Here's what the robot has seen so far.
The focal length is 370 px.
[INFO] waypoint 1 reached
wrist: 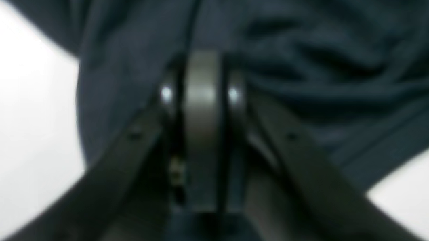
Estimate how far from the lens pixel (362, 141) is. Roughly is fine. 19 cm.
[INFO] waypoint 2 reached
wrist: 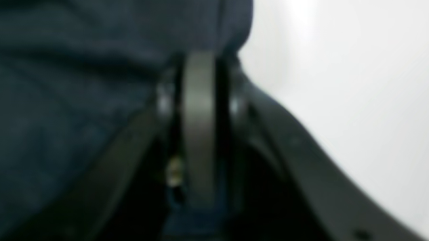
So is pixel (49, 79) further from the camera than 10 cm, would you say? Yep.
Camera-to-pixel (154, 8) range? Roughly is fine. 13 cm.
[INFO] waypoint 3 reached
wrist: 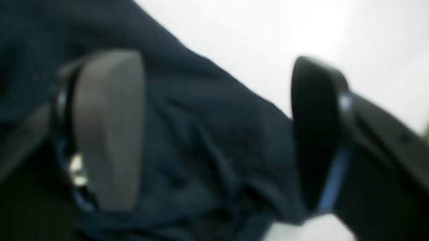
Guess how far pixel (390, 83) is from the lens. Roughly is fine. 28 cm.
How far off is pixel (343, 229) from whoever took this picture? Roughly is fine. 31 cm.
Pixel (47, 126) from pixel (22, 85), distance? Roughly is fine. 7 cm.
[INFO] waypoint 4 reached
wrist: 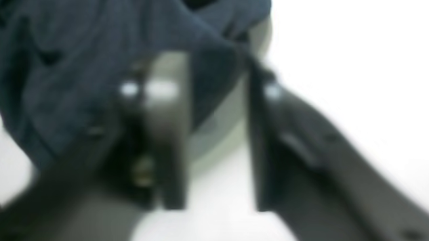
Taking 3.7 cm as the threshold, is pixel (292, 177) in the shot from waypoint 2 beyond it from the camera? Yep.
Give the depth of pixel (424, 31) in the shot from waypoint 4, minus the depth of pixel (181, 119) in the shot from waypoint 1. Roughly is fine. 9 cm.
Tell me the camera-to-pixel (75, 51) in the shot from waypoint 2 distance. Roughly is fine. 12 cm.
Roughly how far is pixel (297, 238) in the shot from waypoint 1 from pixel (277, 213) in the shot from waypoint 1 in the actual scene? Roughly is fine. 1 cm.
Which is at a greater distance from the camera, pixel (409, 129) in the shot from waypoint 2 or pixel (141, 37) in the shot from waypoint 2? Pixel (409, 129) in the shot from waypoint 2.
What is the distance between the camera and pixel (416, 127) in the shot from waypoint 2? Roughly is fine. 17 cm.
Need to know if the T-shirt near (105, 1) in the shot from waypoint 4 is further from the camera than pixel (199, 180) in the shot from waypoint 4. Nope.
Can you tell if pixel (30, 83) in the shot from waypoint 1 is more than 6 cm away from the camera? Yep.
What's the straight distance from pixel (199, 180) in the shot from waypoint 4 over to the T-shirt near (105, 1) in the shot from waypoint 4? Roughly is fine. 11 cm.
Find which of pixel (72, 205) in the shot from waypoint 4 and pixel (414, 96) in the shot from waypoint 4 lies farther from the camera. Pixel (414, 96) in the shot from waypoint 4.
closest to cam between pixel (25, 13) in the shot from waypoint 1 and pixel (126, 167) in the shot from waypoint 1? Pixel (126, 167) in the shot from waypoint 1.
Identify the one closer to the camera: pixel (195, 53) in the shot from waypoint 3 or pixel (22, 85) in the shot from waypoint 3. Pixel (22, 85) in the shot from waypoint 3.
